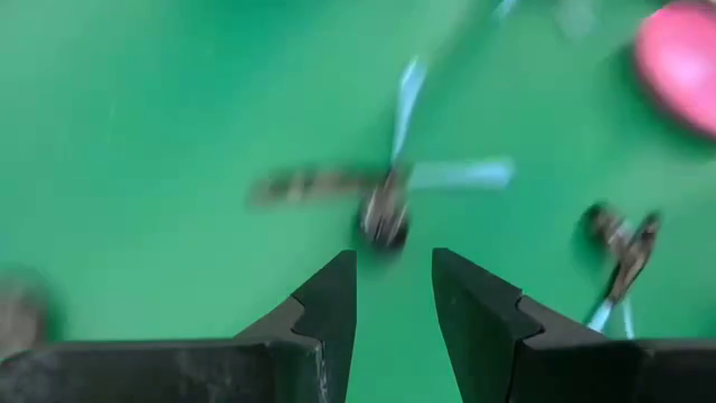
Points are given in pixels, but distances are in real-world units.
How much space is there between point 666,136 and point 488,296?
49.5cm

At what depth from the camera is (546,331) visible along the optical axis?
6.0 centimetres

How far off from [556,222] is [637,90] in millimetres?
240

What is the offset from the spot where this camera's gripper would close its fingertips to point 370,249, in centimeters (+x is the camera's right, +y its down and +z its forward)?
(-0.2, 1.5, 17.2)

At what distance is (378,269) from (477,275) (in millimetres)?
196

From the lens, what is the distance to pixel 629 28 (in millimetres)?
476

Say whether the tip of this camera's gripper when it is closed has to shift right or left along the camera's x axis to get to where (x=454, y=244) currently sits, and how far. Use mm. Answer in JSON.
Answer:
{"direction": "right", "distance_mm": 68}

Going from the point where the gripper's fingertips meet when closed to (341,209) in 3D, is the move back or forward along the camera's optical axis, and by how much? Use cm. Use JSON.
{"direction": "forward", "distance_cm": 17.6}

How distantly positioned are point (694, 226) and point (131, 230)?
0.534 meters

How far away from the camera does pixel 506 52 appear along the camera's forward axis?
0.396 metres

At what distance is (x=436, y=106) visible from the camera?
1.132 ft

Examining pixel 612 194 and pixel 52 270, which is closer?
pixel 52 270

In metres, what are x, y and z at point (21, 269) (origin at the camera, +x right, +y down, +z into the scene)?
(-0.203, 0.039, 0.215)

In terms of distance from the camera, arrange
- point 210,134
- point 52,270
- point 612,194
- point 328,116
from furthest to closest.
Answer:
1. point 612,194
2. point 328,116
3. point 210,134
4. point 52,270

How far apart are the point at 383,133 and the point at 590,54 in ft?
1.012

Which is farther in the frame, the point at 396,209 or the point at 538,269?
the point at 538,269

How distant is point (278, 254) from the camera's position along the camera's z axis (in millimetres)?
260

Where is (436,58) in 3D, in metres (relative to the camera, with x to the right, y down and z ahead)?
(0.077, -0.147, 0.365)

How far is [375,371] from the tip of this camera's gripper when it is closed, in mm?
173

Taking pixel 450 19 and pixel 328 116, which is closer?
pixel 328 116

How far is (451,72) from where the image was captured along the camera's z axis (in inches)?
14.35

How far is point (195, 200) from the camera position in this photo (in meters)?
0.256

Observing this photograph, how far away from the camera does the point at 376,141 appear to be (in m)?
0.314

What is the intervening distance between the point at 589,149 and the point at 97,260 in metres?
0.447

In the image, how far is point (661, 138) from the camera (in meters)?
0.420

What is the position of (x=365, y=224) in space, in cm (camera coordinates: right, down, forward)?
(0.3, 1.4, 26.1)

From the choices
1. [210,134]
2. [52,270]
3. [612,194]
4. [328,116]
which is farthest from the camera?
[612,194]
